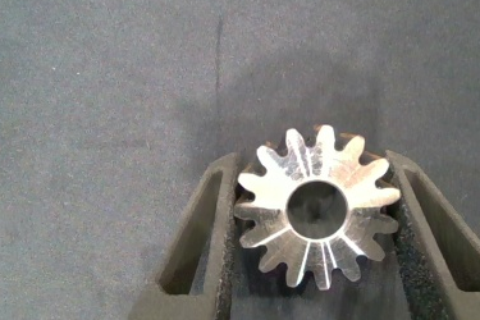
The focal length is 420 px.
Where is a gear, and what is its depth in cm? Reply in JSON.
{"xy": [318, 204], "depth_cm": 10.9}
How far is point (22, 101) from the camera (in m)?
0.13
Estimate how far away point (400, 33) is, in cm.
11.9
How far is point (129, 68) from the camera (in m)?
0.12
